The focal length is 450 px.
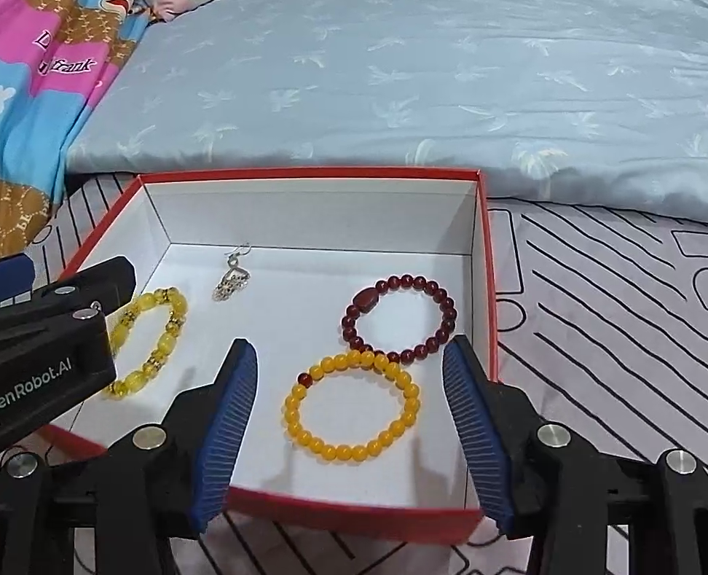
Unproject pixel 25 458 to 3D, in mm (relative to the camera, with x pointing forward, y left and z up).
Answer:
(66, 63, -35)

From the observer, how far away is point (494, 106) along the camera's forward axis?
0.35 meters

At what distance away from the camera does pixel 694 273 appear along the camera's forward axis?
0.24 m

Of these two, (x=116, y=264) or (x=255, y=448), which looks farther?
(x=255, y=448)

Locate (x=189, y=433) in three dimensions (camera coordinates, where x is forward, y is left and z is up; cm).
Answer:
(8.3, 3.2, -3.0)

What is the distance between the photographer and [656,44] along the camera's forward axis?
0.44 meters

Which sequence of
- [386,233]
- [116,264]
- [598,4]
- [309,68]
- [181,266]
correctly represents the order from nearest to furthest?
[116,264], [386,233], [181,266], [309,68], [598,4]

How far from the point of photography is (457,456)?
7.92 inches

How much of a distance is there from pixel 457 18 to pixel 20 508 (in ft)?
2.07

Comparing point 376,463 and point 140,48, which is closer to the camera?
point 376,463

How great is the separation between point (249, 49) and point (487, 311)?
0.47 metres

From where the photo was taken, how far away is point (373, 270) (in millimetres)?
288

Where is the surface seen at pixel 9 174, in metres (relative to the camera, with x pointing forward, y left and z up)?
(0.379, 0.379, 0.112)

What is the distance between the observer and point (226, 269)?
301 mm

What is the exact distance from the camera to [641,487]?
6.7 centimetres

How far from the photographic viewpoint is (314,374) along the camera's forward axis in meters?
0.23

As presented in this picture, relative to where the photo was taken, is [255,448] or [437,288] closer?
[255,448]

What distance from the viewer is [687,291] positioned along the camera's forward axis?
0.775 ft

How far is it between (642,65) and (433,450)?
478 mm

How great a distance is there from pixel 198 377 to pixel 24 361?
171mm

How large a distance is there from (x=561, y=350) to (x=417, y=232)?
0.11 m

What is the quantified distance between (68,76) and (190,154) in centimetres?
29.1

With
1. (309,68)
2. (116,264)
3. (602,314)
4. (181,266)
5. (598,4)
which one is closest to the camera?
(116,264)
